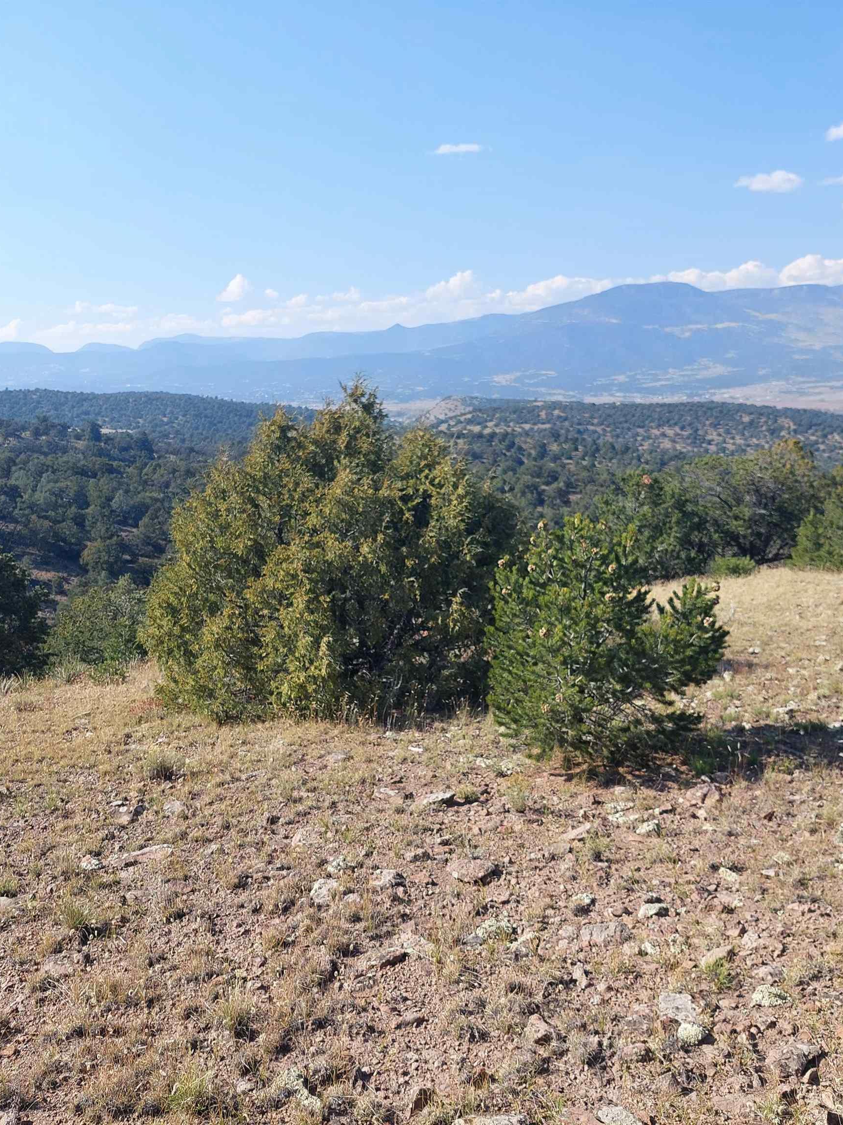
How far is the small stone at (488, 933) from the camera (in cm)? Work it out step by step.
Opposite edges: (462, 939), (516, 929)
Actual span ≈ 39.8 cm
Apparent span = √((516 - 462)² + (939 - 929)²) = 55 px
Focal length ≈ 750 px
Distance = focal length × actual span / apparent span = 750 × 39.8 / 55 = 542.7 cm
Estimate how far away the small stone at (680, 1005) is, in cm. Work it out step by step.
Opposite edges: (657, 1008), (697, 1008)
Actual span ≈ 24.1 cm
Apparent span = 697 - 657 = 40 px
Distance = focal length × actual span / apparent span = 750 × 24.1 / 40 = 451.9 cm
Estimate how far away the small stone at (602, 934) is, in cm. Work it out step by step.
Opposite edges: (578, 937), (631, 931)
Actual span ≈ 37.2 cm
Apparent span = √((631 - 578)² + (937 - 931)²) = 53 px
Distance = focal length × actual span / apparent span = 750 × 37.2 / 53 = 526.4 cm
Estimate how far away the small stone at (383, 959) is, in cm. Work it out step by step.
Opposite edges: (361, 964), (409, 953)
Actual span ≈ 33.8 cm
Apparent span = √((409 - 361)² + (964 - 953)²) = 49 px
Distance = focal length × actual span / apparent span = 750 × 33.8 / 49 = 517.3 cm
